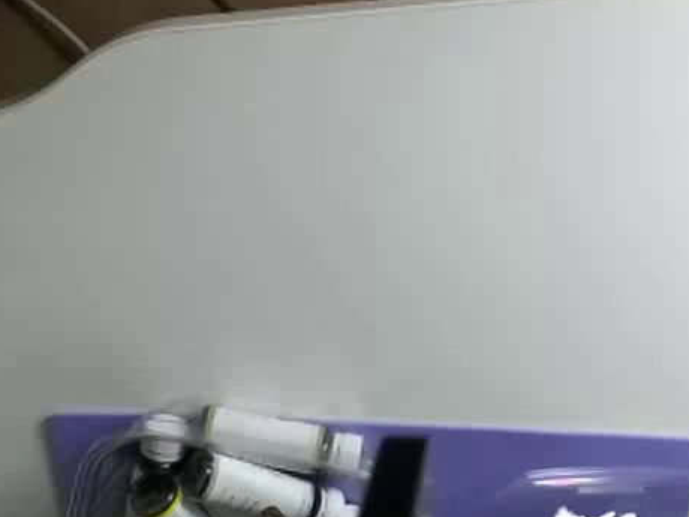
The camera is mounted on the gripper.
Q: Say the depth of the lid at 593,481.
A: Maybe 55.9 cm.
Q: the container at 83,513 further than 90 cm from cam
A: no
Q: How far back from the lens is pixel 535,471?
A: Pixel 535,471 sits about 56.0 cm away.
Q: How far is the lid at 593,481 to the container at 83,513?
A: It comes to 26.5 cm.
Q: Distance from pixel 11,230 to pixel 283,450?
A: I get 15.8 cm.
